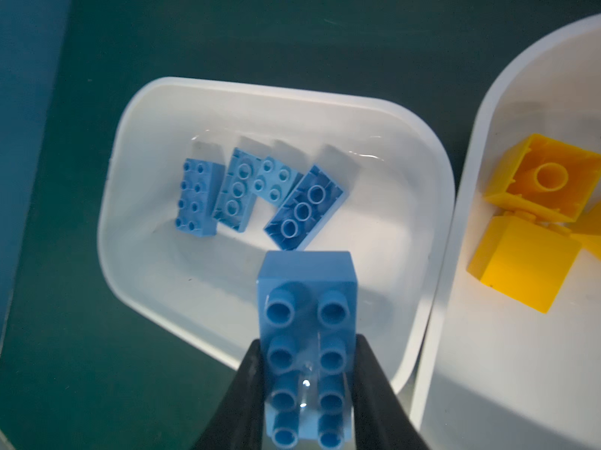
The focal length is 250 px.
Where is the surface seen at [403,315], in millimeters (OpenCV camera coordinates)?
(66, 53, 165)

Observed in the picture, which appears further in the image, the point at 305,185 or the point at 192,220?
the point at 192,220

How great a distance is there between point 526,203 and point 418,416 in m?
0.111

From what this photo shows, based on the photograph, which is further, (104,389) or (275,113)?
(104,389)

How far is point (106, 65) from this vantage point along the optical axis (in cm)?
30.0

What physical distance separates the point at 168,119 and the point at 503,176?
9.54 inches

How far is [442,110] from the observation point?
0.173 m

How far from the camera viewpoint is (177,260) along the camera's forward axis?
24.3 centimetres

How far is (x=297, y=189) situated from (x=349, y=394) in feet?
0.429

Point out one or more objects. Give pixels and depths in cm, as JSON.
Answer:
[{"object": "blue-brick tray", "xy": [126, 249], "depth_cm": 21.5}, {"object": "long blue brick", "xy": [307, 296], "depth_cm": 7.8}]

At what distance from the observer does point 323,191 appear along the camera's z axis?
0.595 ft

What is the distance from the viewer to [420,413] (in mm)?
122

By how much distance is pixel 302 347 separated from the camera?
0.269ft

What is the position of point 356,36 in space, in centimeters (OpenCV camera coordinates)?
(4.5, -14.2, 19.3)

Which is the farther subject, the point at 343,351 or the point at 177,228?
the point at 177,228

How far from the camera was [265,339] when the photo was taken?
8.1 centimetres

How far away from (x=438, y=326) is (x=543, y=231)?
7.4 centimetres

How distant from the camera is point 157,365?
27.4 centimetres
